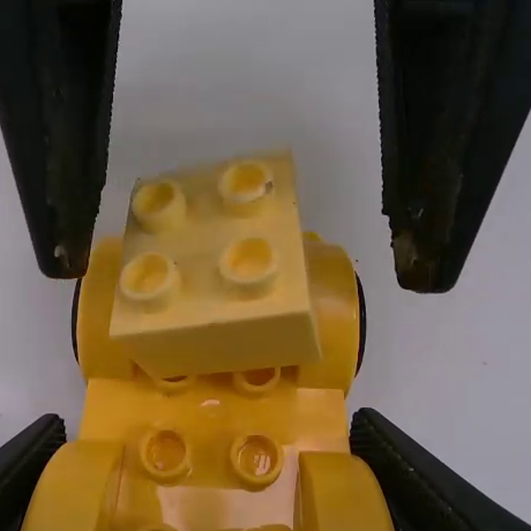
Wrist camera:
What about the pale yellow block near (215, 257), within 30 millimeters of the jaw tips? no
